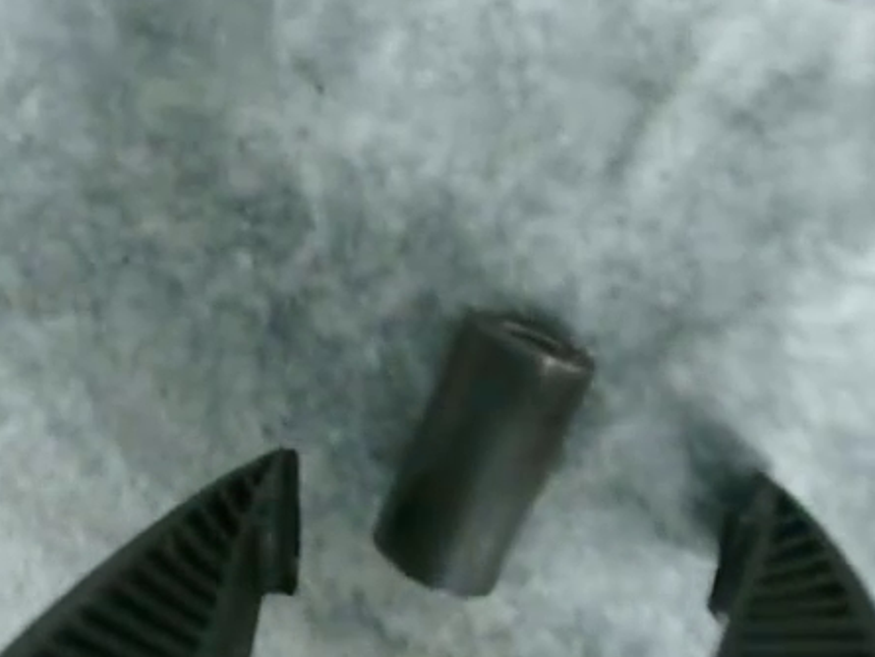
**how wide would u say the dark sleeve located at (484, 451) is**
17 mm.

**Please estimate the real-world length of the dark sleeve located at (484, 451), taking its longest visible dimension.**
39 mm.

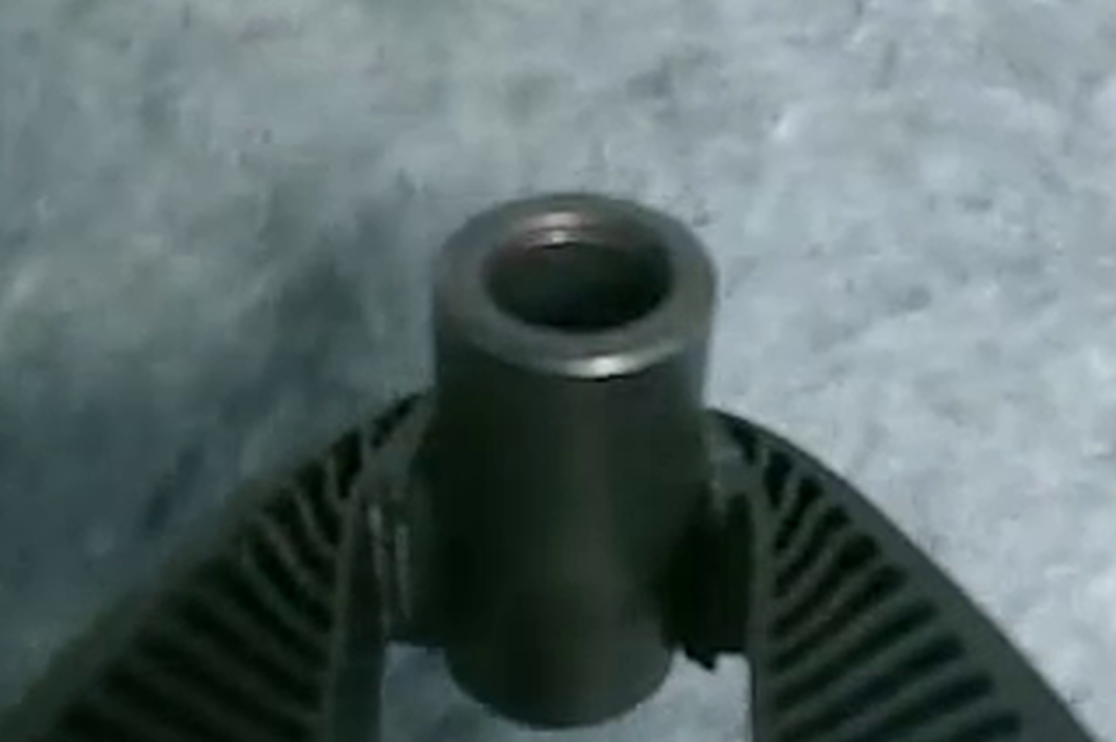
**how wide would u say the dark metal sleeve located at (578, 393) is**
22 mm.

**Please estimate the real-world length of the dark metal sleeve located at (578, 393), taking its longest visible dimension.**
41 mm.

